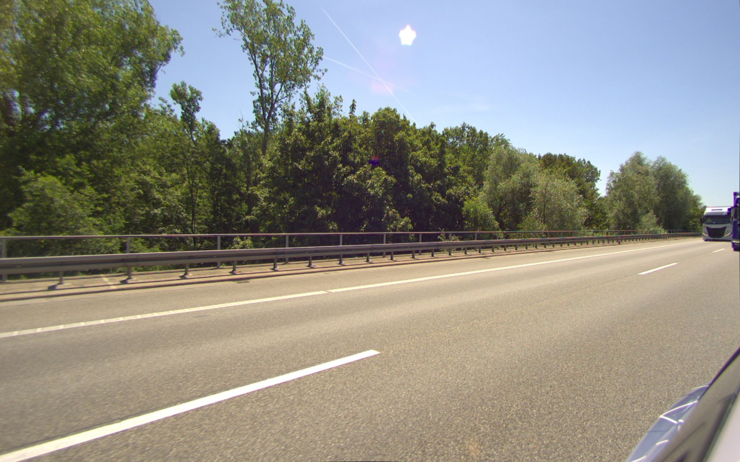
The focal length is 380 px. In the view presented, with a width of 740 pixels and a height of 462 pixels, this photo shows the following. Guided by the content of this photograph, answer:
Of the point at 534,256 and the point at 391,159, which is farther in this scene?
the point at 391,159

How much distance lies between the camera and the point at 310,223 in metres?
19.1

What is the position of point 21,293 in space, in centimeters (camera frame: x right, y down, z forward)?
(-692, 129, 770)

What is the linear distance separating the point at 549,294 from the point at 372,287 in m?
3.95

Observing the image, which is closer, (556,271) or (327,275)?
(327,275)

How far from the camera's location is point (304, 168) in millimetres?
22223

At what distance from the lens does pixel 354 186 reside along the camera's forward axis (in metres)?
20.3

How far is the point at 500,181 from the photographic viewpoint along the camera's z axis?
40661 mm

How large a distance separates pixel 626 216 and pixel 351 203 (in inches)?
1816

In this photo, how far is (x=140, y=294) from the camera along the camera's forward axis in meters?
8.18

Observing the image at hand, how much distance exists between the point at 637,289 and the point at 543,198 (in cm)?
2857

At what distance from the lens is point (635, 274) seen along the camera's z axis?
1155 centimetres

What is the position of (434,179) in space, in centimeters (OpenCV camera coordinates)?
(500, -332, 2770)

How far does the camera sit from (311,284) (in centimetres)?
956

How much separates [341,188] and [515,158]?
99.2 feet

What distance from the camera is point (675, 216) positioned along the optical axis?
6858cm

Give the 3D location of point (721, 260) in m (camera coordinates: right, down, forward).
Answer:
(15.77, 1.42, 16.91)

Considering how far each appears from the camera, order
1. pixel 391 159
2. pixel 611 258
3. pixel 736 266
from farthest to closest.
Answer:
pixel 391 159, pixel 611 258, pixel 736 266

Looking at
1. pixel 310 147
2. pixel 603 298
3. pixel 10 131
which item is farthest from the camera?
pixel 10 131

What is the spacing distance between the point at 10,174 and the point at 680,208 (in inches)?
3536

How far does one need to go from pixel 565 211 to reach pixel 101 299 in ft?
122

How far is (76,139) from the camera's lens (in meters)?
30.9

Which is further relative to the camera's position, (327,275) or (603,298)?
(327,275)
